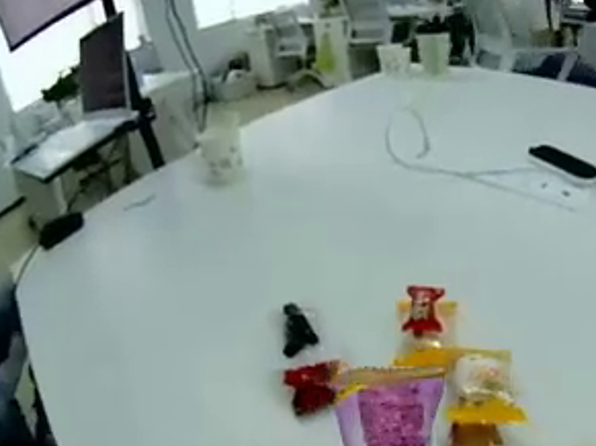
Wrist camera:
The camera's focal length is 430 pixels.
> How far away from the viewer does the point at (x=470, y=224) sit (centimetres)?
about 45.5 centimeters
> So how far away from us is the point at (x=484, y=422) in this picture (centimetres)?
about 22.1 centimeters
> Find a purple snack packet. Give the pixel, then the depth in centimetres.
(x=390, y=442), 12.2 centimeters
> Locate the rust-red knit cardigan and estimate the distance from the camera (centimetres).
The camera can't see the rust-red knit cardigan from here.
